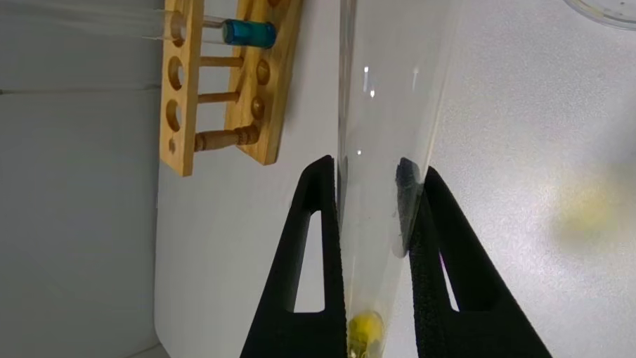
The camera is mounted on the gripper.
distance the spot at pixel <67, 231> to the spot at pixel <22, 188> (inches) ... 3.0
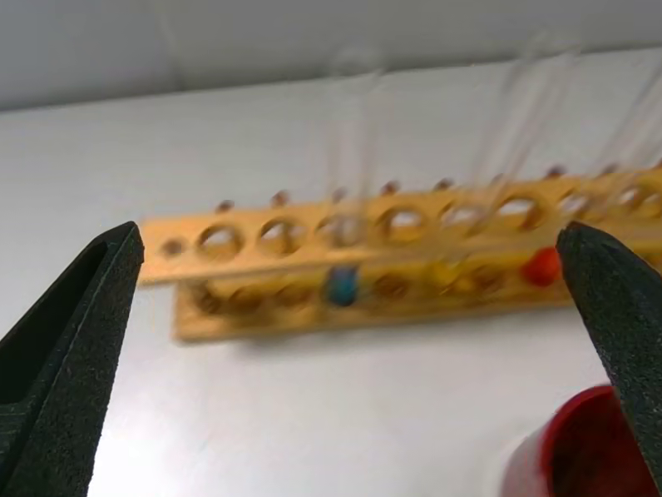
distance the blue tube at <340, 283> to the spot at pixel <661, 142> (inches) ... 10.4
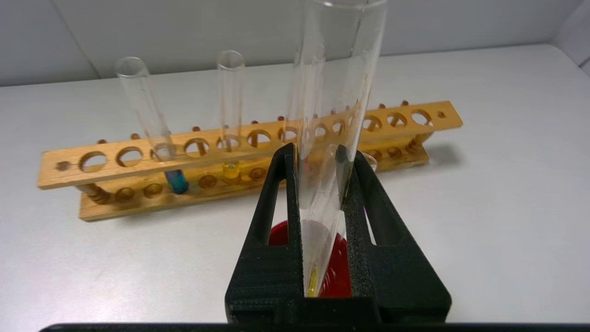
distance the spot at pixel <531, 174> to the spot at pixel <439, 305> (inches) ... 18.1
